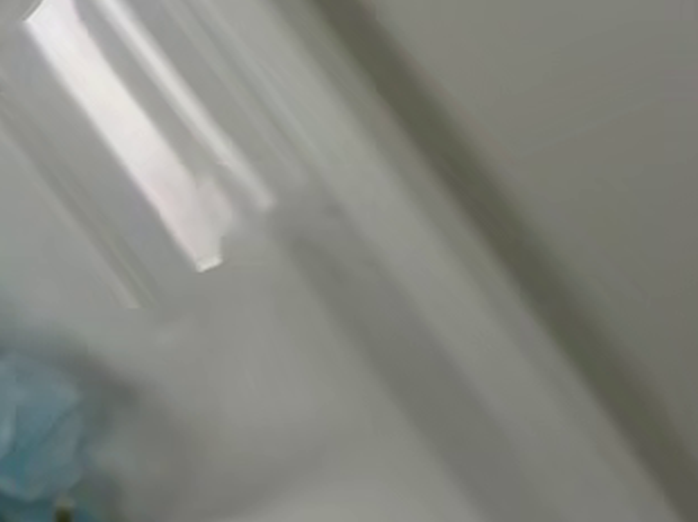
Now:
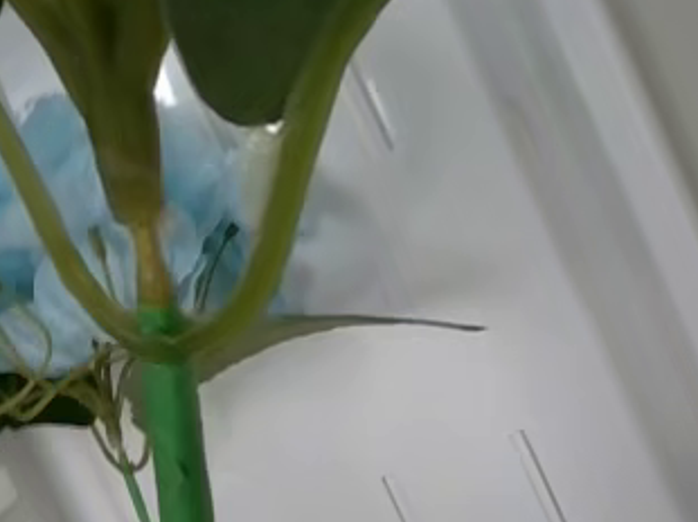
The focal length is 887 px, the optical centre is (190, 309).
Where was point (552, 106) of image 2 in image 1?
[356, 240]
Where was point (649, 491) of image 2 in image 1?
out of view
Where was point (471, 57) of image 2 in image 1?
[243, 195]
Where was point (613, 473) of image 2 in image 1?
out of view
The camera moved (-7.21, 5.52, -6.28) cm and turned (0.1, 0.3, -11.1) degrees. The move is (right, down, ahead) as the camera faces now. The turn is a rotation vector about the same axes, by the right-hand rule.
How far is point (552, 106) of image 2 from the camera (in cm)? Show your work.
Same point in image 1: (356, 240)
Lens distortion: small
Corrected for the turn = (356, 240) rotated by (-0.1, -0.3, 11.1) degrees = (361, 274)
Parallax in x = 361 - 552 = -191 px
Pixels from centre = 361 - 190 = 171 px
Depth = (focal length · move right - pixels from centre · move ahead) / parallax = (887 · (-7.21) - 171 · (-6.28)) / (-191) = (-6395.27 - (-1073.88)) / (-191) = -5321.39 / (-191) = 27.9 cm
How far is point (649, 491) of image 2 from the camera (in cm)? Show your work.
Same point in image 1: out of view, so can't triangulate
Depth ≈ 29.0 cm
